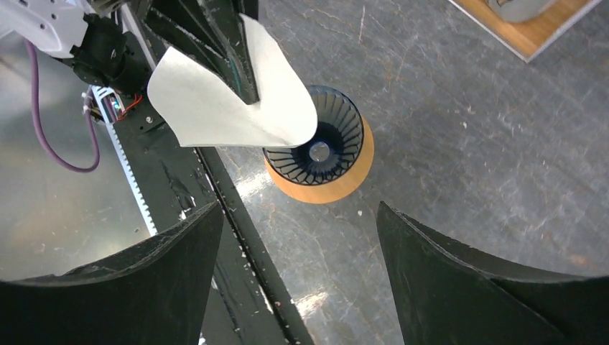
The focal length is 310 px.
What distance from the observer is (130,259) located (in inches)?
3.26

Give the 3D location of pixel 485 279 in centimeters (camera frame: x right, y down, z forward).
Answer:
(3.7, 2.1, 6.2)

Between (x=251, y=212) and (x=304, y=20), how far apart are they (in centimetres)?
33.6

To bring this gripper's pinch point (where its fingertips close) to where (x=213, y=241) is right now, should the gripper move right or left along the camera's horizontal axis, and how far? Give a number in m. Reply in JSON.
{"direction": "left", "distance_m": 0.037}

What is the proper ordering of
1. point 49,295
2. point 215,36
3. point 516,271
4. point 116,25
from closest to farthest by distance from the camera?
point 49,295
point 516,271
point 215,36
point 116,25

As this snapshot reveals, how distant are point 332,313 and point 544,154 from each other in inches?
14.92

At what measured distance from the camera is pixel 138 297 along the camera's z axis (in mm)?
72

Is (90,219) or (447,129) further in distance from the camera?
(90,219)

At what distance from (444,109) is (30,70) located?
0.76m

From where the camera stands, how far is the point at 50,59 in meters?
0.59

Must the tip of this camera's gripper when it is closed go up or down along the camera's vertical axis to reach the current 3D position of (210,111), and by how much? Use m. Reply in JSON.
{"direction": "up", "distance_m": 0.056}

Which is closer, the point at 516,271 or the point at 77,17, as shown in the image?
the point at 516,271

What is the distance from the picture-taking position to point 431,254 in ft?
0.28

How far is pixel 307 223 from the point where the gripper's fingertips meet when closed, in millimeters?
326

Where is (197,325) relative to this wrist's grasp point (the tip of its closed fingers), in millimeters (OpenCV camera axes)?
(-37, 39, -36)

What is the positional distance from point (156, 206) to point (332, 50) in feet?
1.27

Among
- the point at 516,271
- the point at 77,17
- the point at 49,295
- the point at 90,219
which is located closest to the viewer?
the point at 49,295

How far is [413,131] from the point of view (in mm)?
469

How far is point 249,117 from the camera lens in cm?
19.7

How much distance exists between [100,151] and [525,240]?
27.09 inches

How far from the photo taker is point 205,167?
0.51 metres

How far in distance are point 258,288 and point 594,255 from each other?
461mm

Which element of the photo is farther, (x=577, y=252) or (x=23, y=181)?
(x=23, y=181)

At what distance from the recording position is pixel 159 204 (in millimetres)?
506

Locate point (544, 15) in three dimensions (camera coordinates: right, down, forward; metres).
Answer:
(0.357, -0.233, 0.453)

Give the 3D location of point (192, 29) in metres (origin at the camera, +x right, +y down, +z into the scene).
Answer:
(-0.064, -0.082, 0.176)

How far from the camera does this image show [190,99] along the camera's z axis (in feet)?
0.65
